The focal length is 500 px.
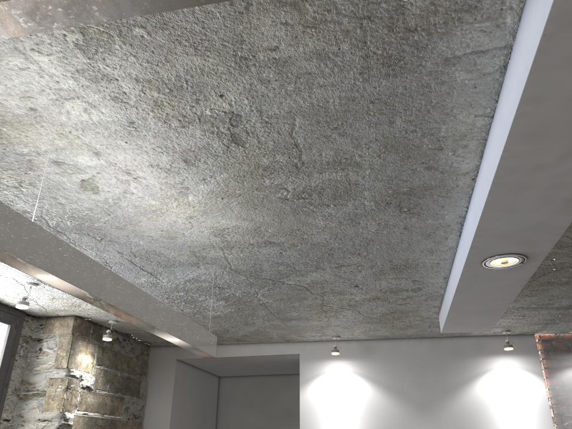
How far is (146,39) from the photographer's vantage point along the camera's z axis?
131 centimetres

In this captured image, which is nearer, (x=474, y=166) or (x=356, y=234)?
(x=474, y=166)

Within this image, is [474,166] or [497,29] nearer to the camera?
[497,29]

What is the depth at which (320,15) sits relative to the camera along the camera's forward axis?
1.23m

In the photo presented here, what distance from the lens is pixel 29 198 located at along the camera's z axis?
7.02ft

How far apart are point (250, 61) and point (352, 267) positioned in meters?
1.76

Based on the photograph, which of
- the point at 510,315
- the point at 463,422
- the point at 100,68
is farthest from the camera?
the point at 463,422

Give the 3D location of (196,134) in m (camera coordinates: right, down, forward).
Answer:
(-0.31, -0.27, 1.70)

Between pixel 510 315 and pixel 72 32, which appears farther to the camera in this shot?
pixel 510 315

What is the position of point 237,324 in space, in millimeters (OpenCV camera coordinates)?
(-417, 952, 4274)

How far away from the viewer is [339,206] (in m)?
2.19

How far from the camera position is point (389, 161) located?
6.06ft

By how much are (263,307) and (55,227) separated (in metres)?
1.76

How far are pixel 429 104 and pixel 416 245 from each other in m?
1.19

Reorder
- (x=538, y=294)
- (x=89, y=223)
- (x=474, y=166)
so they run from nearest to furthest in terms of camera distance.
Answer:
1. (x=474, y=166)
2. (x=89, y=223)
3. (x=538, y=294)

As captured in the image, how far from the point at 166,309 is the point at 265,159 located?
82 centimetres

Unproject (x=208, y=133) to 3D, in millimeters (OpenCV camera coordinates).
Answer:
(-266, -276, 1691)

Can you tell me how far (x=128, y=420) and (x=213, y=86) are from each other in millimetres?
4094

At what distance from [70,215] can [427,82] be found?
5.56 ft

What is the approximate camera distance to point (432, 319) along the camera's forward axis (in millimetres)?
4045

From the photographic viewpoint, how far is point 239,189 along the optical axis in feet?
6.74

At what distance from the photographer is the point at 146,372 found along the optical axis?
504 cm

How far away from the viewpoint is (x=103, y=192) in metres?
2.09
